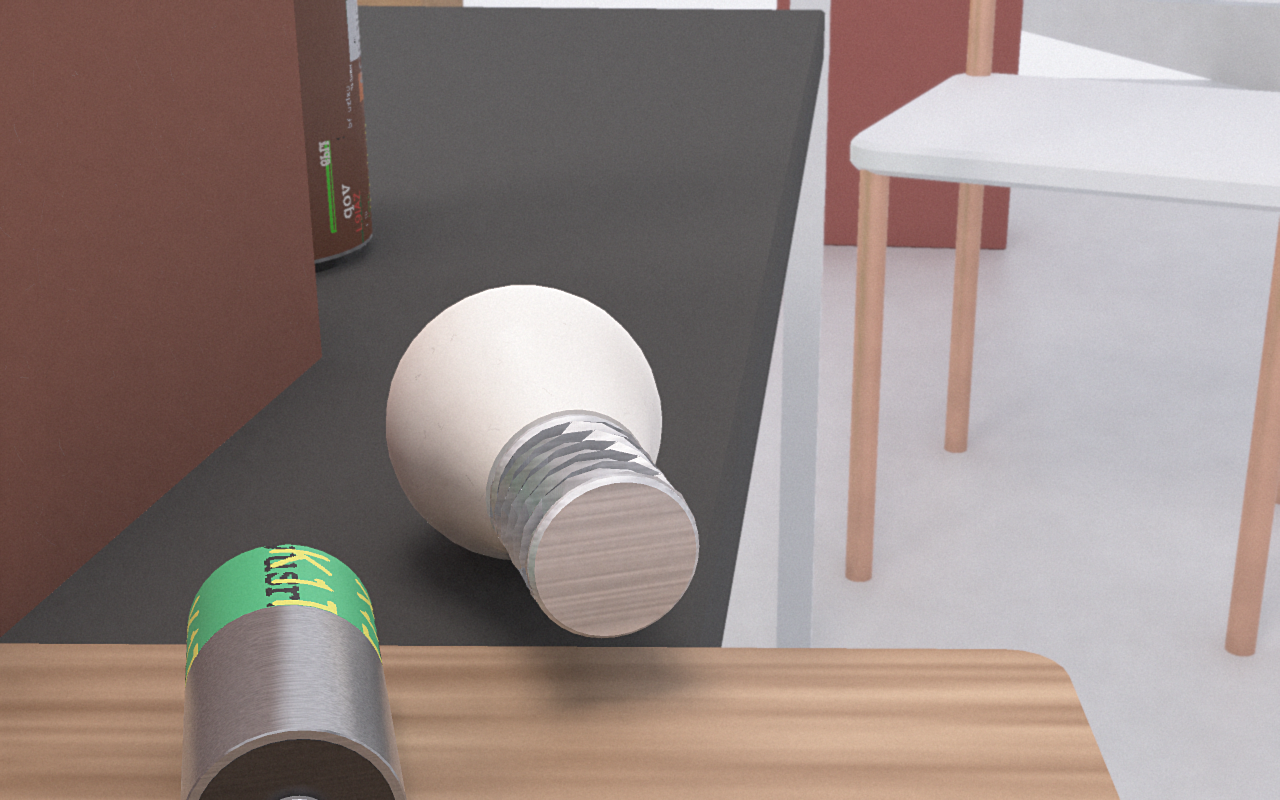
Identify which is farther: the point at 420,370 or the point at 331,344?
the point at 331,344

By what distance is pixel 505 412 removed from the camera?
25.8 cm

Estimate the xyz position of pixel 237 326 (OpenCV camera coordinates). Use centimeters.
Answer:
(-8.3, -1.5, 34.8)

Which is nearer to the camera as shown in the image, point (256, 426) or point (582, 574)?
point (582, 574)

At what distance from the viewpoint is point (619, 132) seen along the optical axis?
62.6 centimetres

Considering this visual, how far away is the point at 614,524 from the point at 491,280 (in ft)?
0.733

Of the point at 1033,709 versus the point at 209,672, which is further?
the point at 1033,709

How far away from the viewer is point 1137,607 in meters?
1.700

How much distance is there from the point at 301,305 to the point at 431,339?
0.115 metres

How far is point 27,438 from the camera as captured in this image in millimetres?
273

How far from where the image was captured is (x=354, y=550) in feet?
0.976

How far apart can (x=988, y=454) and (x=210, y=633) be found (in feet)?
6.287

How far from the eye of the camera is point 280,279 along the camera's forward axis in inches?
14.48

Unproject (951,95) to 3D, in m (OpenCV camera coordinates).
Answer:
(0.333, -0.325, 1.812)

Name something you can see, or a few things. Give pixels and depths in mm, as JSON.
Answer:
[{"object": "bulb", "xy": [545, 455], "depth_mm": 247}]

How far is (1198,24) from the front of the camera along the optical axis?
174.71 inches

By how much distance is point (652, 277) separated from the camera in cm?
45.1

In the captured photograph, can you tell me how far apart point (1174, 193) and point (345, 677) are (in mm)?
1392
